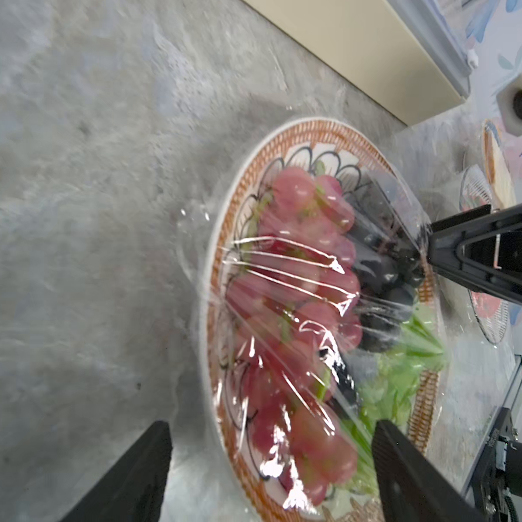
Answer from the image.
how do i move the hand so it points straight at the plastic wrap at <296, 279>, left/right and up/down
Right: 9 millimetres, up: 32 millimetres.
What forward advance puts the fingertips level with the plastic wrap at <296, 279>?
37 millimetres.
